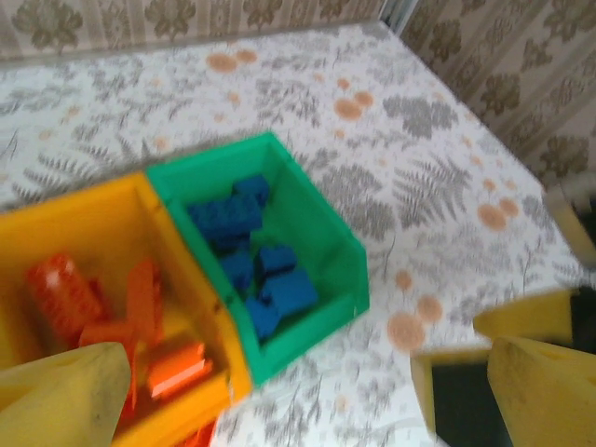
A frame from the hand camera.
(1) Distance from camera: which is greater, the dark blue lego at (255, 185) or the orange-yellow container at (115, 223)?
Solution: the dark blue lego
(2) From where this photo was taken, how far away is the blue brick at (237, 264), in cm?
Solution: around 30.5 centimeters
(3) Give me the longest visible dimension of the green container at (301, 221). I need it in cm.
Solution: around 18.0 centimeters
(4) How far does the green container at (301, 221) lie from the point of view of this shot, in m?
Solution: around 0.340 meters
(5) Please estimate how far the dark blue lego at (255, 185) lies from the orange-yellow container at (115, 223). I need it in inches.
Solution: around 5.1 inches
